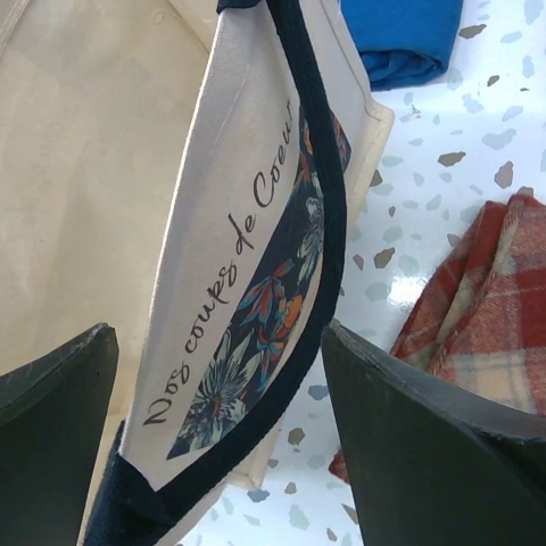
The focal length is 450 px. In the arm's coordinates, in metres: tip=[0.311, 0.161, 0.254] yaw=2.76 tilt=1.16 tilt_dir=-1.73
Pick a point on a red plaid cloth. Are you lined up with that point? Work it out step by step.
Red plaid cloth: pixel (489, 327)
Spot straight below the gripper: (304, 352)
Offset right in the image ≈ 0.093 m
Offset up in the image ≈ 0.018 m
Image right, in the arm's axes = (cos(yaw), sin(yaw)) = (cos(2.76), sin(2.76)) = (-0.928, 0.372)
Image up, in the arm's axes = (-sin(yaw), cos(yaw)) = (-0.372, -0.928)
Move = offset right · image right + offset up · image up = 0.093 · (-0.928, 0.372) + 0.018 · (-0.372, -0.928) = (-0.093, 0.018) m
New position = tip + move = (0.311, 0.161) + (-0.093, 0.018) = (0.218, 0.179) m
Length of the move = √((-0.093)² + 0.018²) = 0.095 m
Lined up (within 0.02 m)? 0.095 ≥ 0.02, so no
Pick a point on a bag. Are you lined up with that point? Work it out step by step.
Bag: pixel (26, 228)
Spot straight below the gripper: (304, 352)
Offset right in the image ≈ -0.163 m
Offset up in the image ≈ 0.079 m
Image right, in the arm's axes = (cos(yaw), sin(yaw)) = (cos(2.76), sin(2.76)) = (-0.928, 0.372)
Image up, in the arm's axes = (-sin(yaw), cos(yaw)) = (-0.372, -0.928)
Move = offset right · image right + offset up · image up = -0.163 · (-0.928, 0.372) + 0.079 · (-0.372, -0.928) = (0.122, -0.134) m
New position = tip + move = (0.311, 0.161) + (0.122, -0.134) = (0.433, 0.027) m
Length of the move = √(0.122² + (-0.134)²) = 0.181 m
Lined up (within 0.02 m)? 0.181 ≥ 0.02, so no
